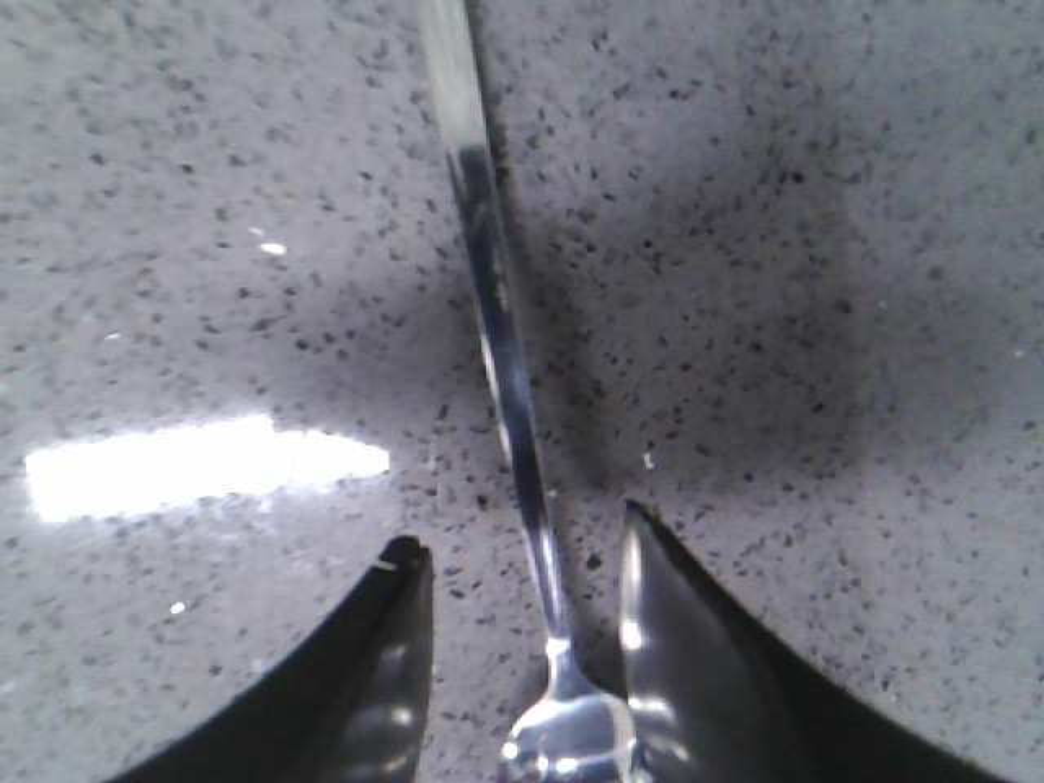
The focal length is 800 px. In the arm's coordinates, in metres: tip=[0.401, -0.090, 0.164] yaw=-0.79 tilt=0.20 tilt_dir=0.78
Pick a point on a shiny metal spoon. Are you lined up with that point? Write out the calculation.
Shiny metal spoon: at (575, 734)
Spot straight below the gripper: (534, 491)
Gap right in the image ≈ 0.008 m
Gap up in the image ≈ -0.054 m
Image right, in the arm's axes = (cos(yaw), sin(yaw)) = (cos(-0.79), sin(-0.79)) = (0.704, -0.710)
Image up, in the arm's axes = (-sin(yaw), cos(yaw)) = (0.710, 0.704)
Move = gap right × image right + gap up × image up = 0.008 × (0.704, -0.710) + (-0.054) × (0.710, 0.704) = (-0.033, -0.044) m
New position = tip + move = (0.401, -0.090) + (-0.033, -0.044) = (0.368, -0.134) m
Length of the move = √((-0.033)² + (-0.044)²) = 0.055 m
Lined up (within 0.02 m)? 0.055 ≥ 0.02, so no
